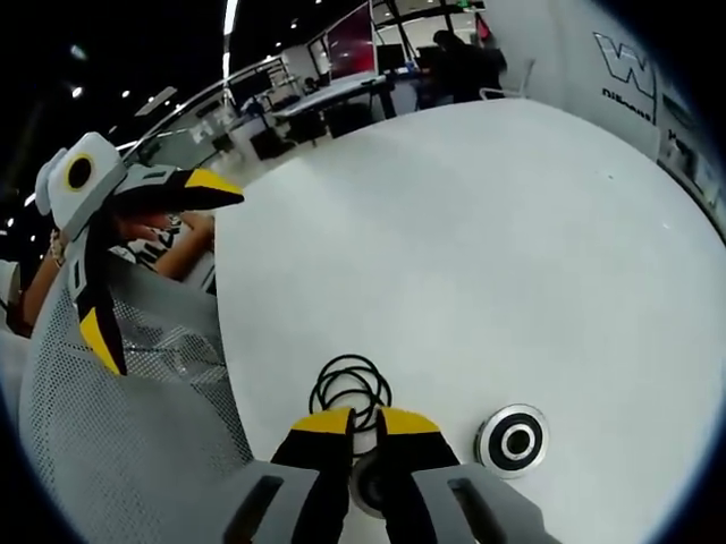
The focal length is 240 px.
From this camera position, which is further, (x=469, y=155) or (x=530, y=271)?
(x=469, y=155)

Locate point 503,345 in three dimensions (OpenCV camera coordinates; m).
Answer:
(0.089, 0.035, 0.134)

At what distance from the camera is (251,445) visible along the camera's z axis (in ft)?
0.429

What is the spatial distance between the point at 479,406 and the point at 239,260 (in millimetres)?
280

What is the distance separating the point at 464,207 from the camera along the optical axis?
0.715 ft

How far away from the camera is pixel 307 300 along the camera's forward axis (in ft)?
0.641

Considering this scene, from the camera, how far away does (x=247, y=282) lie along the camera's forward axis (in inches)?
9.07

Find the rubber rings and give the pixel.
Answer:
(353,391)

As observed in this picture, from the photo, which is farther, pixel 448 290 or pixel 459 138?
pixel 459 138

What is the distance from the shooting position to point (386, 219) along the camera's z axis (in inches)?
9.18

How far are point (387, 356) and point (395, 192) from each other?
0.192 metres

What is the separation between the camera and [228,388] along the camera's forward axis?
173mm

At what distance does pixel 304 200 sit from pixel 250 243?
0.308ft

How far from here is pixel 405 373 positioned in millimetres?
142

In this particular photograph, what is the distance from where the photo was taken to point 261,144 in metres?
2.760

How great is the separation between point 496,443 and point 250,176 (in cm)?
340.0

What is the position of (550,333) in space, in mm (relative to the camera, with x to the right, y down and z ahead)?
(127, 30, 126)

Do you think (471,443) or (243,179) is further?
(243,179)
